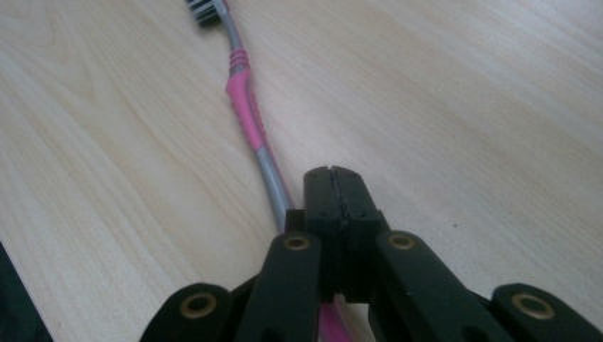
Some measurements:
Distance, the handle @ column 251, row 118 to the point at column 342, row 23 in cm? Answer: Straight line: 6.9 centimetres.
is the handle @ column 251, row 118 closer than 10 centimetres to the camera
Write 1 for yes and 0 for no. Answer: 0
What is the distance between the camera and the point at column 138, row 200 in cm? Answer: Approximately 12.6 centimetres.
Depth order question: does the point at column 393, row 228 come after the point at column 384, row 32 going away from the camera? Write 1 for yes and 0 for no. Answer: 0
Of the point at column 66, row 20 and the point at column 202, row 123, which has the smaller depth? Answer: Looks like the point at column 202, row 123.
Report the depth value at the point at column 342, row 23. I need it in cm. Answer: The point at column 342, row 23 sits about 15.1 centimetres away.
